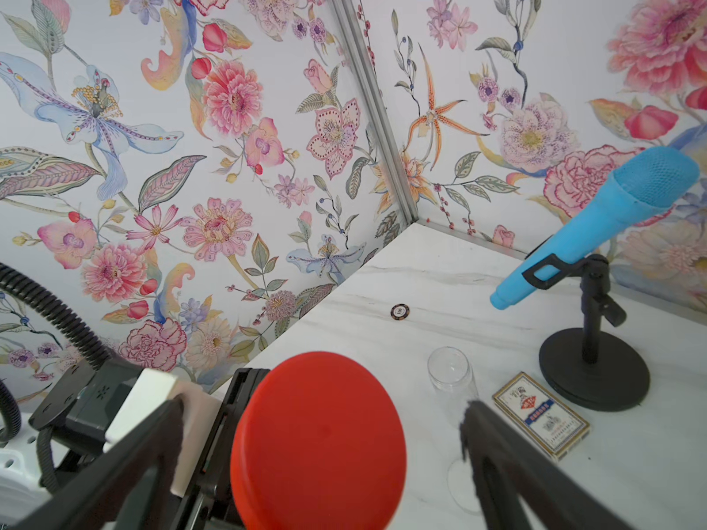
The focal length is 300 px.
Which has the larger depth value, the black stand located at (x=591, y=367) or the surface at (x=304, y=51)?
The surface at (x=304, y=51).

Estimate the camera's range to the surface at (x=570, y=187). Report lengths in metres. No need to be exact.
0.51 metres.

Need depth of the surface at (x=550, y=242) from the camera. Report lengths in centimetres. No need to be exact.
35 centimetres.

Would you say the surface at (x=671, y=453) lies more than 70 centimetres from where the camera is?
No.

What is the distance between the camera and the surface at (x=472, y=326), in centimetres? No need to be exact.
57 centimetres.

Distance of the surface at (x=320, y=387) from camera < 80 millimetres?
No.

